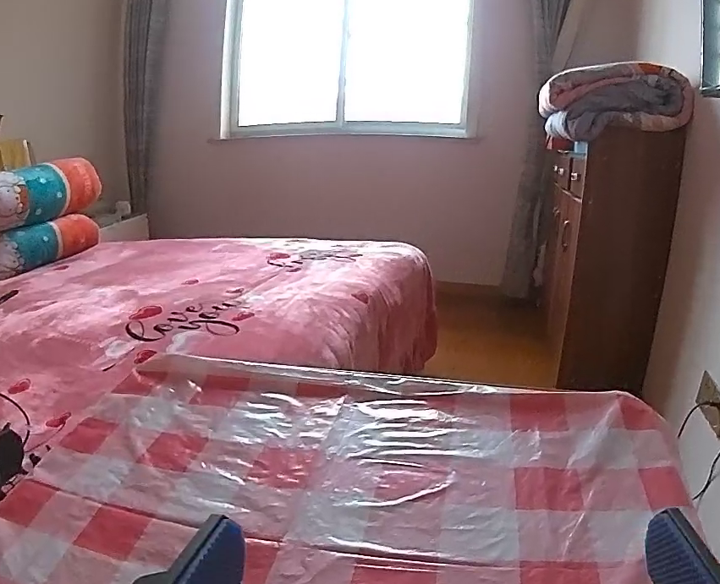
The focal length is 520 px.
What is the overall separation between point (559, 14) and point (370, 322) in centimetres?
190.8

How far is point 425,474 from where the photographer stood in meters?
0.41

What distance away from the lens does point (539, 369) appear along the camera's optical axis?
1878 mm

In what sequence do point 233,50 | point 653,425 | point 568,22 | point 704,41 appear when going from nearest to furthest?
point 653,425, point 704,41, point 568,22, point 233,50

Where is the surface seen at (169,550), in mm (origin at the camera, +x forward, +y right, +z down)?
(332, -148, 180)

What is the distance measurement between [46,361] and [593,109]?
1.49 m

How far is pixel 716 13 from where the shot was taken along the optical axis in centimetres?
88.3

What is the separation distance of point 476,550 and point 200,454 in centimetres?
26.2

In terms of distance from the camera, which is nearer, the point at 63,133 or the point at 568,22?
the point at 568,22

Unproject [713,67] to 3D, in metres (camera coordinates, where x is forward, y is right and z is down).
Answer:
(0.923, 0.770, -0.565)

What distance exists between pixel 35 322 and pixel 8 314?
201 millimetres

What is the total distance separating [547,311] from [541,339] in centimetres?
14.1

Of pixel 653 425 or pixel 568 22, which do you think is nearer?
pixel 653 425

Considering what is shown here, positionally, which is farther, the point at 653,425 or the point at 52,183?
the point at 52,183

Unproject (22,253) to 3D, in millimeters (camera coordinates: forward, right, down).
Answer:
(1724, -1324, -206)

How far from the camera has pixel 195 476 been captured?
1.366ft

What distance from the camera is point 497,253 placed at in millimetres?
2640

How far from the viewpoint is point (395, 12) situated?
251.0 centimetres

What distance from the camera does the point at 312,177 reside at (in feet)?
9.18

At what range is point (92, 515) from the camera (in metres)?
0.36

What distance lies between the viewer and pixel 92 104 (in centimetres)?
272.8

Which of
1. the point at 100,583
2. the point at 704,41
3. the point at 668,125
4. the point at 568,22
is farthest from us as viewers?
the point at 568,22

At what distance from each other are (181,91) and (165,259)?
1659 mm
